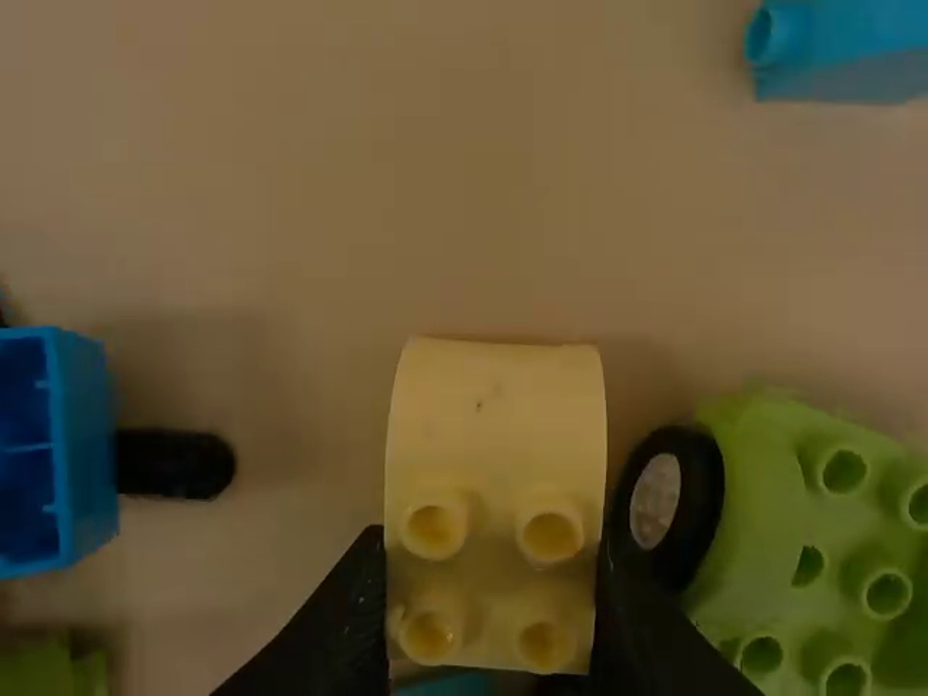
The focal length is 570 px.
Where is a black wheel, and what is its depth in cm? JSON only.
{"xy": [670, 508], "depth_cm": 8.9}
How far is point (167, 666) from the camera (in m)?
0.106
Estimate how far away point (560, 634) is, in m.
0.083
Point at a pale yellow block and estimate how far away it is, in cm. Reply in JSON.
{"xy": [496, 413], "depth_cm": 8.3}
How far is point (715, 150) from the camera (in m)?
0.105
